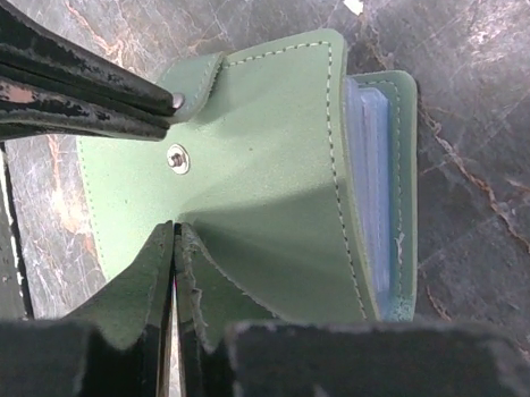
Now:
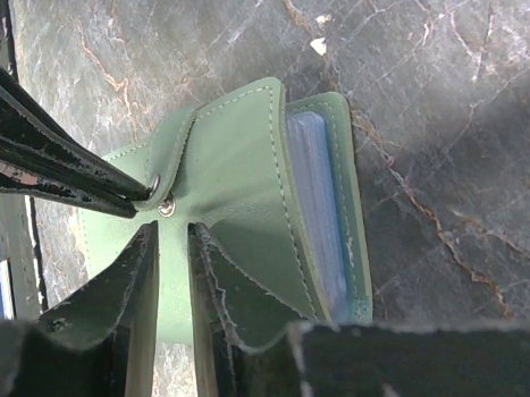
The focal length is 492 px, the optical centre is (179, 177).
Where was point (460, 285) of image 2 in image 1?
[514, 258]
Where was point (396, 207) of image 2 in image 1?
[443, 176]
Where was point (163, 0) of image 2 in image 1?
out of view
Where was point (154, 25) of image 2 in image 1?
out of view
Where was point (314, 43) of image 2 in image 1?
[349, 1]
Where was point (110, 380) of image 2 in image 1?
on the gripper
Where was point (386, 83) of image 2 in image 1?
[434, 44]
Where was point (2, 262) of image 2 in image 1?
out of view
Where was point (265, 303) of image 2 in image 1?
on the gripper
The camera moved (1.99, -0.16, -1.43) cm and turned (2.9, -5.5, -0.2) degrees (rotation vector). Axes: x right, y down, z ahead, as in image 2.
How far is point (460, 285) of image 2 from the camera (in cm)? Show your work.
In image 1: (514, 258)
Lens distortion: small
With the camera's turn undone = (514, 258) rotated by (-2.9, 5.5, 0.2) degrees = (592, 292)
Shift in x = 592 - 460 = 132 px
Pixels from centre = 592 - 179 = 413 px
Depth = (focal length * move right - pixels from centre * move ahead) / shift = (492 * 1.99 - 413 * (-1.43)) / 132 = (979.08 - (-590.59)) / 132 = 1569.67 / 132 = 11.9 cm
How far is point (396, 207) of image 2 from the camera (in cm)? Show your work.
In image 1: (443, 176)
Lens distortion: small
With the camera's turn undone = (443, 176) rotated by (-2.9, 5.5, 0.2) degrees = (508, 203)
Shift in x = 508 - 396 = 112 px
Pixels from centre = 508 - 179 = 329 px
Depth = (focal length * move right - pixels from centre * move ahead) / shift = (492 * 1.99 - 329 * (-1.43)) / 112 = (979.08 - (-470.47)) / 112 = 1449.55 / 112 = 12.9 cm
